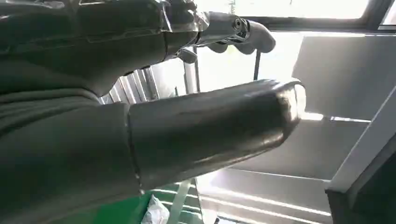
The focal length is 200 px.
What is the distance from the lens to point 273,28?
2.57 m

